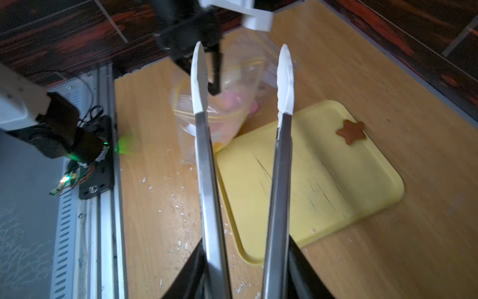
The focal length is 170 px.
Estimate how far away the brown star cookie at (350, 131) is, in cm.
35.2
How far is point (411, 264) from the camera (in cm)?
24.9
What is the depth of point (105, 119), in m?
0.427
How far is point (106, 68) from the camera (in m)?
0.538
